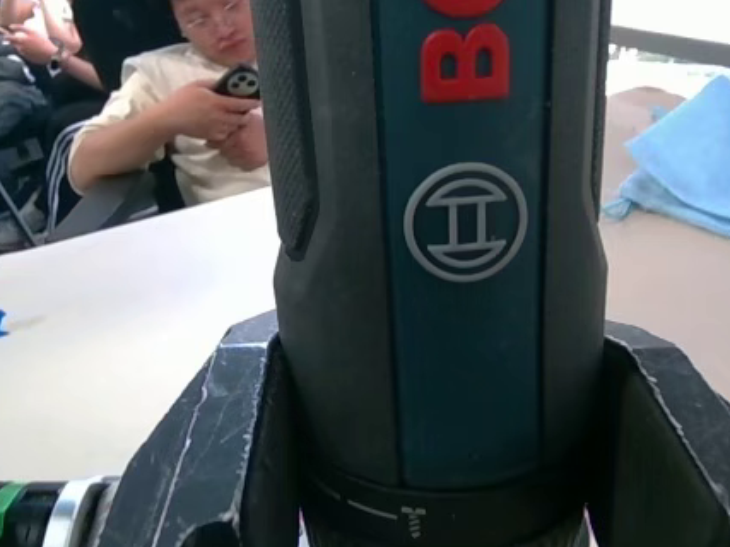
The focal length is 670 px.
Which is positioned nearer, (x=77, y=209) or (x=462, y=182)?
(x=462, y=182)

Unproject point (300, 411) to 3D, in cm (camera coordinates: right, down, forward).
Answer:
(-0.7, 1.6, 7.7)

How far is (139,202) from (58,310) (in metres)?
0.53

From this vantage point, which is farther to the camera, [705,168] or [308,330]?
[705,168]

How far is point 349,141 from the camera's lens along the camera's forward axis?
6.2 cm

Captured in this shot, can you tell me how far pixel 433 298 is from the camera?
0.213 feet

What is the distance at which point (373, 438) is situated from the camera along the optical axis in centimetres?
7.1

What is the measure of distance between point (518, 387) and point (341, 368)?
0.02m

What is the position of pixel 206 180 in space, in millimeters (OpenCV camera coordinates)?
(-260, -153, 1100)

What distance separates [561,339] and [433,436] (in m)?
0.02

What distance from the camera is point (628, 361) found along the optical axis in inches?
2.88

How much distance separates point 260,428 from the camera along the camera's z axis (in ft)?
0.21

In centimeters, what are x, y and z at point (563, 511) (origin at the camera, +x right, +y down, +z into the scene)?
(2.3, 2.8, 7.8)

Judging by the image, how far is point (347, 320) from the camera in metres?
0.07

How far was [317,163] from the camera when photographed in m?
0.06

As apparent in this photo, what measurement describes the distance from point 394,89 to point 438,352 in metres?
0.03

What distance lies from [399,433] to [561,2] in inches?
1.77

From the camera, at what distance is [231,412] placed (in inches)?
2.62

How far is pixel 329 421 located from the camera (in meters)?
0.07

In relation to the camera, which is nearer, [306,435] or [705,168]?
[306,435]

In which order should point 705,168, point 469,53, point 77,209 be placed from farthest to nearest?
point 77,209 → point 705,168 → point 469,53

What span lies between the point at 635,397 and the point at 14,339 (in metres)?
0.52

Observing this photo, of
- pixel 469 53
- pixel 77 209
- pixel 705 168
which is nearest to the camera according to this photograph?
pixel 469 53
